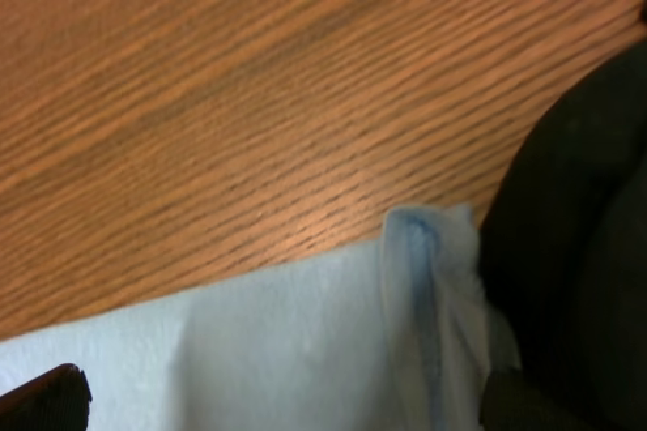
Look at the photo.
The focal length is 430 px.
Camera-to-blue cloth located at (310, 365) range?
Seen from the camera, the blue cloth lies at a depth of 12.9 centimeters.
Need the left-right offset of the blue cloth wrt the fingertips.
Compared with the fingertips, the blue cloth sits off to the side by 0.8 centimeters to the right.
